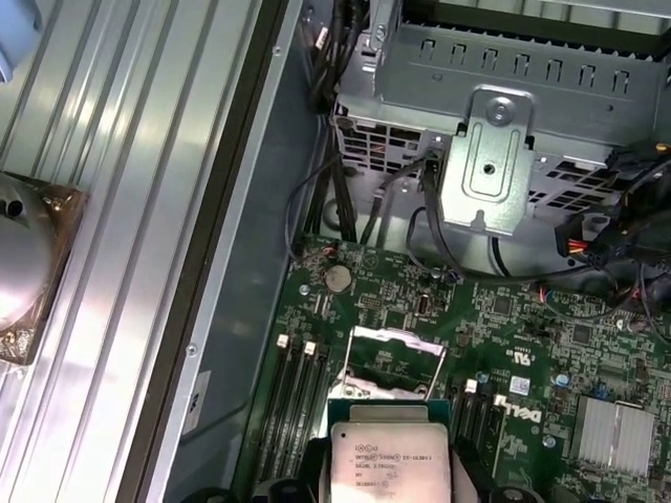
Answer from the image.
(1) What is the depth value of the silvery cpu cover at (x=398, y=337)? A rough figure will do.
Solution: I'd say 31 centimeters.
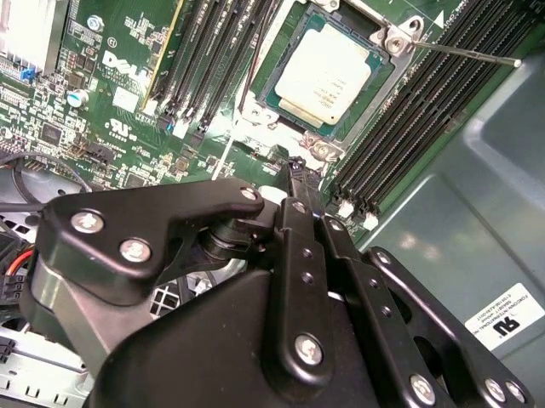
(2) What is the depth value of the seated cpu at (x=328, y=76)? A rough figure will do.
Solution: I'd say 18 centimeters.
